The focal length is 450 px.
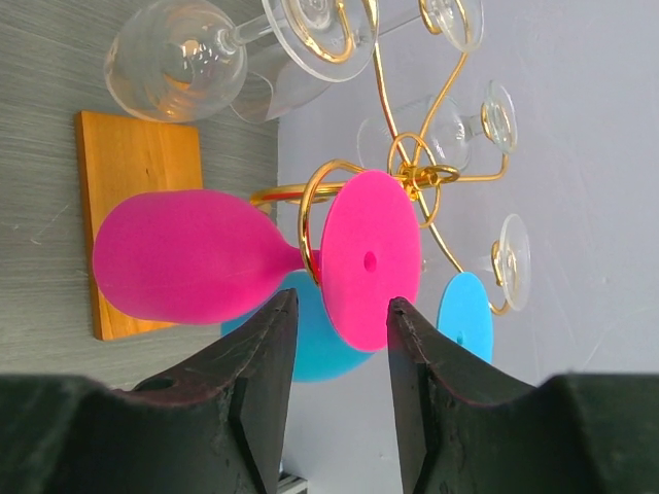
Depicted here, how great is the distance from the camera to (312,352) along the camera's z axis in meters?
0.283

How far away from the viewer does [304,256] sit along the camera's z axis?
0.540ft

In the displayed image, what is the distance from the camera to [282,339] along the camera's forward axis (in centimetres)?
11.2

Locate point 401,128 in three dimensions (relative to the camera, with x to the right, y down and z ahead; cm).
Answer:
(8.5, -14.1, 52.4)

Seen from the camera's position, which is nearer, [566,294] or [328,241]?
[328,241]

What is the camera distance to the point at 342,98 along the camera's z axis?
58.4 cm

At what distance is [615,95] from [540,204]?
0.115 metres

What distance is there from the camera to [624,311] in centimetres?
38.0

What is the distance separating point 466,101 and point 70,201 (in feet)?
1.352

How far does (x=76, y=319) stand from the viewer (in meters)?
0.418

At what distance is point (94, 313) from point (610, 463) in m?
0.464

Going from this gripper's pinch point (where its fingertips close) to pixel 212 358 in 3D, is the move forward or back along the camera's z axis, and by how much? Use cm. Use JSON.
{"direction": "back", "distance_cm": 6.1}

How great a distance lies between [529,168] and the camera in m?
0.437

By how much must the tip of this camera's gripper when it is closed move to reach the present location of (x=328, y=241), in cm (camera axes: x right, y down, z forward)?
(-0.3, -1.9, 1.5)

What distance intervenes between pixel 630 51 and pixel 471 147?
183 mm

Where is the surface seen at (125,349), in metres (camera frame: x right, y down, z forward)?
(-0.203, 0.102, 0.449)

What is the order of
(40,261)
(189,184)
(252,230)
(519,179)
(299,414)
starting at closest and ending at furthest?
(252,230)
(40,261)
(519,179)
(189,184)
(299,414)

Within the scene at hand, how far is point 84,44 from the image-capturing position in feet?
1.427

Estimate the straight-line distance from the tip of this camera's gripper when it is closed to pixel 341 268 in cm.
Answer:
2.5

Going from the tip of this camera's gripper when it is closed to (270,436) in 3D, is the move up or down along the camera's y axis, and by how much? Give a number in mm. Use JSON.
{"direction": "down", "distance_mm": 24}

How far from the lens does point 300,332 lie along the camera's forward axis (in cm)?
28.3

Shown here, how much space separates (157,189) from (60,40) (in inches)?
6.18

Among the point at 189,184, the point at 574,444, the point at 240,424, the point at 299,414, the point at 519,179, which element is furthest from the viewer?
the point at 299,414

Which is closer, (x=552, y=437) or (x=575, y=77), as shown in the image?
(x=552, y=437)

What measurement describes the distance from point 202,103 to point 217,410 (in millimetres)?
242

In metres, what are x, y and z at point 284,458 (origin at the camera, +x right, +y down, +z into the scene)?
(-0.065, 0.309, 0.650)

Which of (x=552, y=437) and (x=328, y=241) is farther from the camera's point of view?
(x=328, y=241)
